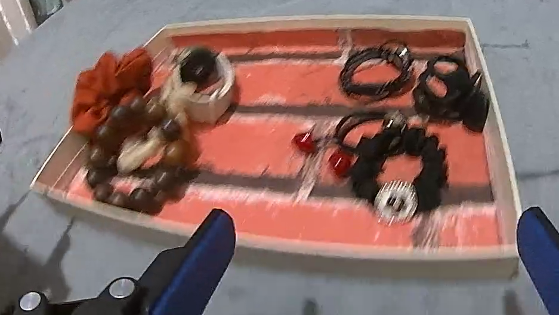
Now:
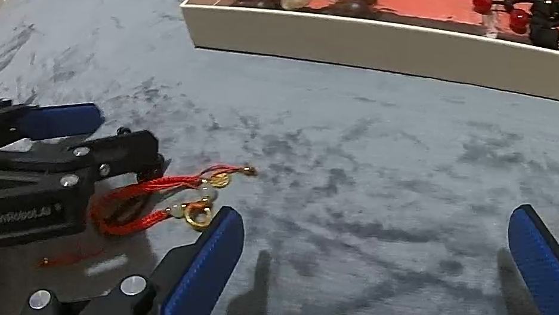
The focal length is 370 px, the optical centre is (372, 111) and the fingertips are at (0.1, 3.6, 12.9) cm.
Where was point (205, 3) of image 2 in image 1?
[49, 180]
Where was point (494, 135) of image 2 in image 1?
out of view
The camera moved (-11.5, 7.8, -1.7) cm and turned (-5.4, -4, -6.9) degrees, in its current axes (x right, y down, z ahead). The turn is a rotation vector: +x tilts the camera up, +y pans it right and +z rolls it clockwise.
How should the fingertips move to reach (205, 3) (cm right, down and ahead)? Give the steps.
Match in image 1: (49, 180)
Lens distortion: too large to triangulate
Depth ≈ 24.5 cm
Right of the camera ≈ -12.3 cm
Down from the camera ≈ -8.0 cm
From the fingertips = (right, down, depth) − fingertips = (-12.3, -8.0, 24.5) − (0.1, 3.6, 12.9) = (-12.4, -11.6, 11.6) cm
Would the fingertips close on that exact spot? no
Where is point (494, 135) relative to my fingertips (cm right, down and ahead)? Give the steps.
Match in image 1: out of view, so can't triangulate
Depth ≈ 18.5 cm
Right of the camera ≈ 6.4 cm
Down from the camera ≈ 1.2 cm
From the fingertips = (right, down, depth) − fingertips = (6.4, 1.2, 18.5) − (0.1, 3.6, 12.9) = (6.3, -2.4, 5.6) cm
Would the fingertips close on that exact spot? no
